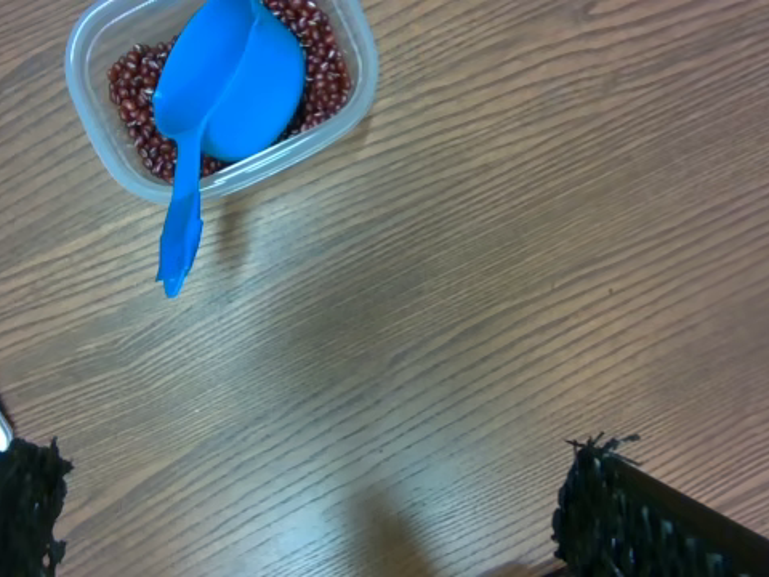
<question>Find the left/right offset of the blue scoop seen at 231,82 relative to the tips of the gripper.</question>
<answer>Left: 4.3 centimetres</answer>
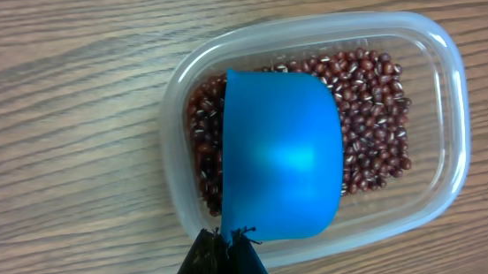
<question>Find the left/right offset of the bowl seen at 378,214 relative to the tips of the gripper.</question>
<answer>Right: 12.0 centimetres</answer>
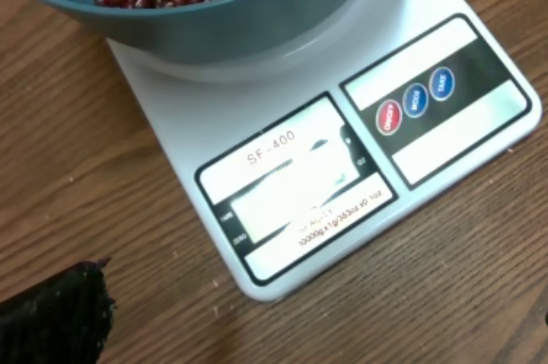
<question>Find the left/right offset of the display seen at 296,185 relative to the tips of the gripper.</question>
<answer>Left: 1.8 centimetres</answer>
